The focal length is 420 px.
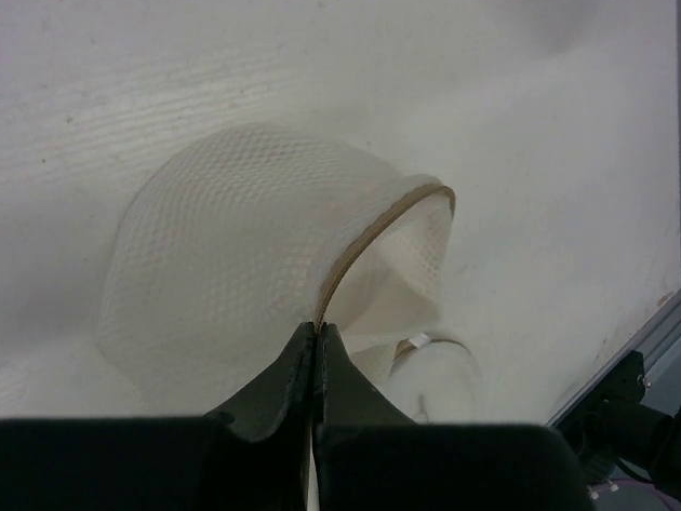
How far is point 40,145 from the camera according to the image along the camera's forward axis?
0.18m

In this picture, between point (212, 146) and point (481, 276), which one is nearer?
point (212, 146)

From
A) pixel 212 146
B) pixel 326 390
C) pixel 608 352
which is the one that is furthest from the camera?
pixel 608 352

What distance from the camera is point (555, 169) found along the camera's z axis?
1.252 ft

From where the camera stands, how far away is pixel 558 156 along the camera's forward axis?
38.0 cm

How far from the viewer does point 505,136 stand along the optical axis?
1.113 ft

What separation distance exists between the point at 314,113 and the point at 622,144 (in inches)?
14.47

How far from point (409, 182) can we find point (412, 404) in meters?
0.17

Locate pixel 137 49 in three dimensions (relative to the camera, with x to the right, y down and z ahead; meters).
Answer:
(-0.095, -0.096, 0.197)

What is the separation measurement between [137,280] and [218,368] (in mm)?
61

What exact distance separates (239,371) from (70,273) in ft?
0.31

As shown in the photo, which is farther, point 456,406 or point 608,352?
point 608,352

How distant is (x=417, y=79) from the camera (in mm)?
285

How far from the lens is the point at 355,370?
9.7 centimetres

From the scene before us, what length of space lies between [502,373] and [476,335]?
59 mm

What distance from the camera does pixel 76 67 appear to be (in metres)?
0.19

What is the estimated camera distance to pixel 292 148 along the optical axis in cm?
24.0

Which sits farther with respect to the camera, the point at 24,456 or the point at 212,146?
the point at 212,146

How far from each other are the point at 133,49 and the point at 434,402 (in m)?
0.31

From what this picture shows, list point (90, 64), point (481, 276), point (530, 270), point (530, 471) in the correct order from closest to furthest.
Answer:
point (530, 471)
point (90, 64)
point (481, 276)
point (530, 270)

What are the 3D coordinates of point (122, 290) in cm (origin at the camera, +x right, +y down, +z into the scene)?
(-10.6, 1.7, 20.5)

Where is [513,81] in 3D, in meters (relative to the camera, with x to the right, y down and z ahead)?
(0.140, -0.140, 0.335)

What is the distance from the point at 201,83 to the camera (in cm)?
21.4
